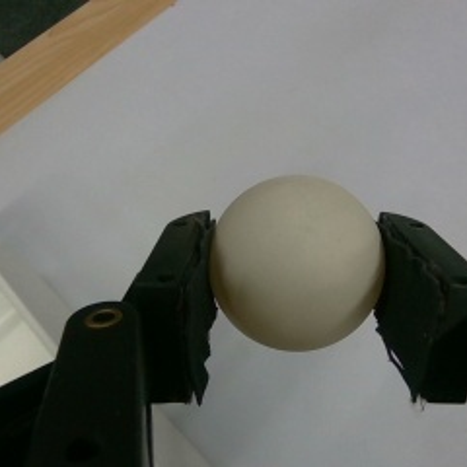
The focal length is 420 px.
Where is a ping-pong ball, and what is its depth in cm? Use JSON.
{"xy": [304, 261], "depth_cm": 8.3}
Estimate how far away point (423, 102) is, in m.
0.291
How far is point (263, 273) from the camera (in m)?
0.085
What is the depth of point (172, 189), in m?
0.277
